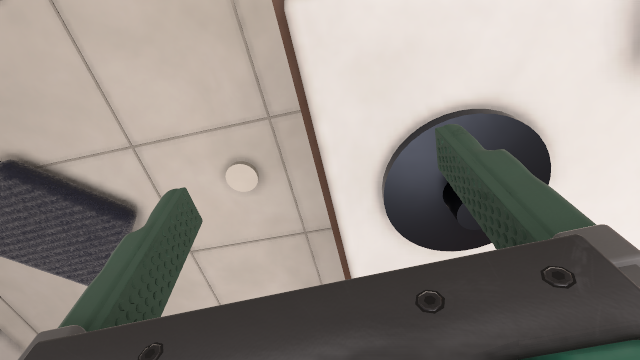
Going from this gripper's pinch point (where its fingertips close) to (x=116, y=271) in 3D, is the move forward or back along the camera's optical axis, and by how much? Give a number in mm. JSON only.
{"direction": "back", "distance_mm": 45}

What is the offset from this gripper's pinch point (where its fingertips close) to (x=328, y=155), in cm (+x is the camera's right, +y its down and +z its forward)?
(1.3, -2.6, 22.3)

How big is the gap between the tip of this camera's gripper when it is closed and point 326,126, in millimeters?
212

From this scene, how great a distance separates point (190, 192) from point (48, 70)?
1.883 ft

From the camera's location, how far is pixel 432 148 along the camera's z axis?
35.3 cm

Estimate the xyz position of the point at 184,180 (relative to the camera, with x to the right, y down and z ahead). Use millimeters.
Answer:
(-502, 2, 1263)

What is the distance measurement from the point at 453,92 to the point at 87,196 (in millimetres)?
1335

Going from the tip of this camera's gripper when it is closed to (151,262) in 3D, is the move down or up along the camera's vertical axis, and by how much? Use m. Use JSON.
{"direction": "down", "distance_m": 0.030}

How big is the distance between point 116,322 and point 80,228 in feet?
4.783

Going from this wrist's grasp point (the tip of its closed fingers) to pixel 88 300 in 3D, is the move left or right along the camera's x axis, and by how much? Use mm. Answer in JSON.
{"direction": "left", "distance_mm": 63}

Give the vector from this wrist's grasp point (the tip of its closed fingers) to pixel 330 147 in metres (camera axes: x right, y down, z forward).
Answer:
(0.015, -0.034, 0.217)

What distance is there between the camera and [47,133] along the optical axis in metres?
1.173

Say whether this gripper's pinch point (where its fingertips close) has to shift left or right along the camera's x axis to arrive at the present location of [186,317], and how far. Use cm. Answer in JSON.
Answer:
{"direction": "left", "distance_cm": 2.2}

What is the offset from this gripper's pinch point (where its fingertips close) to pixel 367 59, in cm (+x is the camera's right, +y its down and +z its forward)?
(4.9, -11.3, 16.9)

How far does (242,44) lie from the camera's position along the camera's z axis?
3.332ft

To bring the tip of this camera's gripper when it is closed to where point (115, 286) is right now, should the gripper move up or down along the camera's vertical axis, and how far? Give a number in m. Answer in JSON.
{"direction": "down", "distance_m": 0.033}

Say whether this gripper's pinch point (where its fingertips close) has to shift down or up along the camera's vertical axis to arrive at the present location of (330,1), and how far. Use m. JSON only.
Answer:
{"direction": "up", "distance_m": 0.154}

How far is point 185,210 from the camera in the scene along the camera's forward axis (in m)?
0.148

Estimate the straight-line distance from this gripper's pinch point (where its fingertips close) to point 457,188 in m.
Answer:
0.061

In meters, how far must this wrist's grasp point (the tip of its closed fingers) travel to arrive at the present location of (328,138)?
0.217
